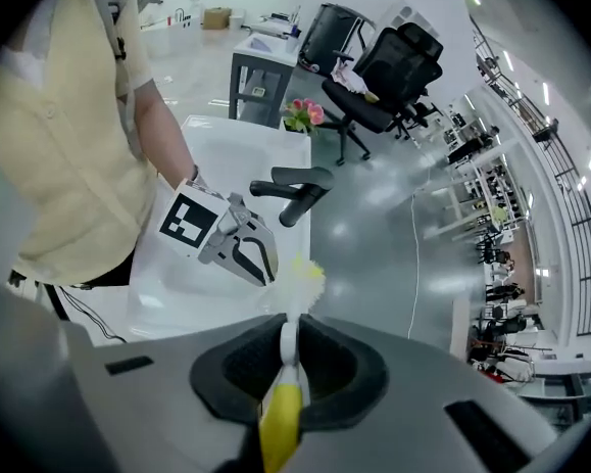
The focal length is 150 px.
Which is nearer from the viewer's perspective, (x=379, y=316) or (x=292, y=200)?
(x=292, y=200)

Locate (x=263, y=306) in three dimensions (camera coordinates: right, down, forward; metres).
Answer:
(-0.068, 0.150, 0.306)

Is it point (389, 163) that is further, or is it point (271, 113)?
point (389, 163)

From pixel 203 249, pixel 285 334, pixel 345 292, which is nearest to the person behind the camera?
pixel 285 334

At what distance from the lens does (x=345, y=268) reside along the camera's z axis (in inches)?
39.12

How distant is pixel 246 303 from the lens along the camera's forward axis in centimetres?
30.5

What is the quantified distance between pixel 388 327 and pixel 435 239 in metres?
1.31

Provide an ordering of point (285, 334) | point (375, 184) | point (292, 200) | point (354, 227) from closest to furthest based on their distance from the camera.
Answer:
point (285, 334)
point (292, 200)
point (354, 227)
point (375, 184)

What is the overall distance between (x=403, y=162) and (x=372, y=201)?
107.5cm

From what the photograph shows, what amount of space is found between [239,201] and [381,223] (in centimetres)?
128.0

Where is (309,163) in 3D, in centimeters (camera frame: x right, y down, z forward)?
(4.3, -22.2, 44.5)

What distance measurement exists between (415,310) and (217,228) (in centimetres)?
170.2

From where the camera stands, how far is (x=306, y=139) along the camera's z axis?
46.5 cm

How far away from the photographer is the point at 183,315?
0.26 meters

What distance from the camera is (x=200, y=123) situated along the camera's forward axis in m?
0.37

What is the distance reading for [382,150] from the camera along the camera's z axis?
1.52 m

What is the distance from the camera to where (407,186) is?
152.5 centimetres

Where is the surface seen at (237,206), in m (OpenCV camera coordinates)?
(-0.080, -0.041, 0.204)

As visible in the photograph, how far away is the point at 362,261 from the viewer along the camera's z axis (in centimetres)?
105.1

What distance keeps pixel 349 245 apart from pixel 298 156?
2.524ft

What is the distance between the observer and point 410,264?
123.3cm

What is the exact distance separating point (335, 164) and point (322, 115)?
0.92 meters

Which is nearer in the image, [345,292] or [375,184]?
[345,292]
